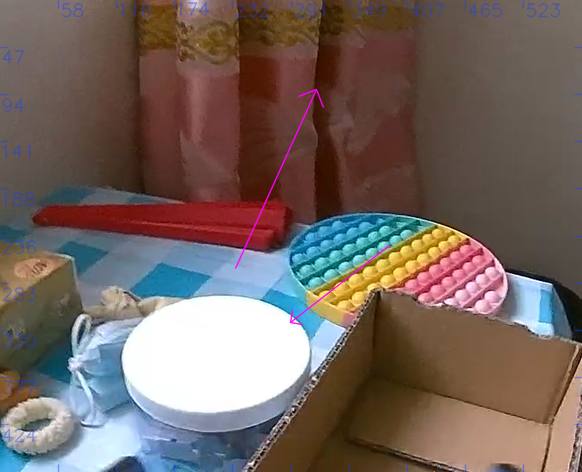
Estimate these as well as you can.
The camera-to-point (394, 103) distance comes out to 43in.
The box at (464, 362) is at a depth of 13in.
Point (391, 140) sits 43in from the camera.
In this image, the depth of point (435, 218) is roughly 49in.
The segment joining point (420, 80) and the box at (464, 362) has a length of 36in.
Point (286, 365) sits 11in from the camera.
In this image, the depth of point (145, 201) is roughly 25in.
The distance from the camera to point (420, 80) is 45in.
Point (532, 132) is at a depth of 44in.
